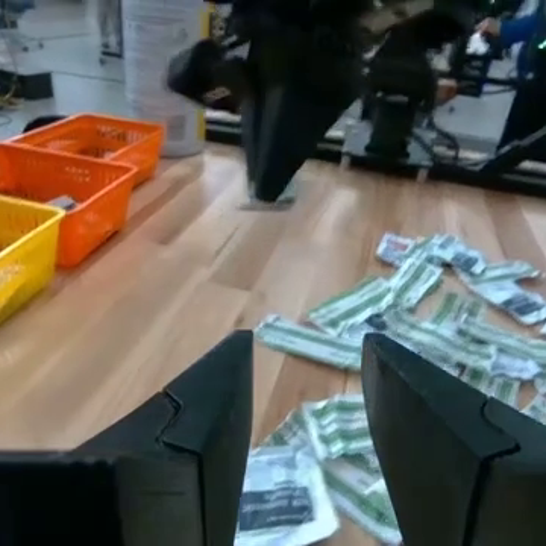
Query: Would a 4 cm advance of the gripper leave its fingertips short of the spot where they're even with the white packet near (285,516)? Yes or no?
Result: yes
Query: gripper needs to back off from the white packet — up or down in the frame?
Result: up
